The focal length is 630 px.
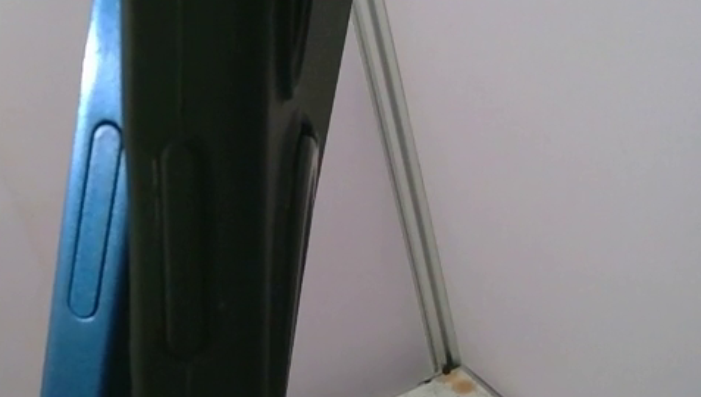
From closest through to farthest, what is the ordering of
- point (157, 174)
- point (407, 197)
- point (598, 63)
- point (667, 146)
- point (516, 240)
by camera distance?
point (157, 174) → point (667, 146) → point (598, 63) → point (516, 240) → point (407, 197)

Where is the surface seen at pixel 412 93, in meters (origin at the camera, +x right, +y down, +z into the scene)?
(0.066, -0.118, 0.751)

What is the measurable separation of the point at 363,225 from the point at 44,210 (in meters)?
0.385

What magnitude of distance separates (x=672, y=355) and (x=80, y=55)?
599 mm

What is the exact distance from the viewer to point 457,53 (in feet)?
2.088

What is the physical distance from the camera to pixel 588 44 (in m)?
0.485

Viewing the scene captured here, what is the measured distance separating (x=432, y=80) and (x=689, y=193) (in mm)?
313

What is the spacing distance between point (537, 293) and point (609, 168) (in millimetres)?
183

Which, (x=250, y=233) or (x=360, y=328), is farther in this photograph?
(x=360, y=328)

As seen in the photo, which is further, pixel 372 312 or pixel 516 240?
pixel 372 312

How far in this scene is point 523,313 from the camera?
0.681m

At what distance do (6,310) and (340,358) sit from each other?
427mm

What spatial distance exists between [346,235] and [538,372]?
27.2 centimetres

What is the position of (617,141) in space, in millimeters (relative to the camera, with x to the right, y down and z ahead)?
(186, -38, 487)

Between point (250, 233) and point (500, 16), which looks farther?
point (500, 16)

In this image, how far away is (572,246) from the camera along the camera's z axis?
57.1 centimetres

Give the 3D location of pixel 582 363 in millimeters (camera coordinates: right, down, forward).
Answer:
(211, 154, 610)

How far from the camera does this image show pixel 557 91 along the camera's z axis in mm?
529

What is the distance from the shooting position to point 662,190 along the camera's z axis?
1.521 ft

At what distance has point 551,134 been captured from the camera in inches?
21.63

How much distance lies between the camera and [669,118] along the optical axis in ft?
1.443

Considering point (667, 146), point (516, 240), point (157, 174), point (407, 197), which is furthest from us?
point (407, 197)

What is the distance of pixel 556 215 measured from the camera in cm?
58.0
